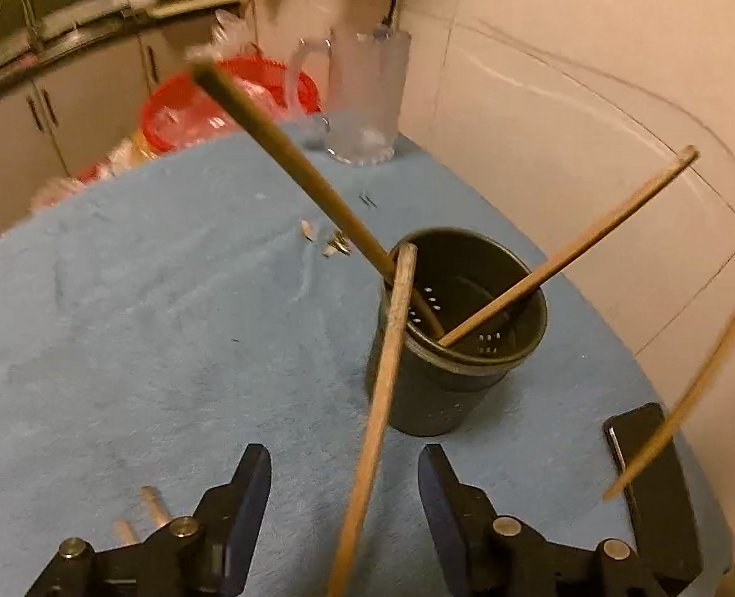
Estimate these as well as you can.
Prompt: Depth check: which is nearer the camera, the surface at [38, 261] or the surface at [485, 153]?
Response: surface at [38, 261]

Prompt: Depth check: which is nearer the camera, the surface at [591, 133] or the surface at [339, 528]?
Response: surface at [339, 528]

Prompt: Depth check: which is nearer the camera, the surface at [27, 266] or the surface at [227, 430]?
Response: surface at [227, 430]

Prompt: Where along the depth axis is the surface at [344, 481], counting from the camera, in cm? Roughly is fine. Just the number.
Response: 20

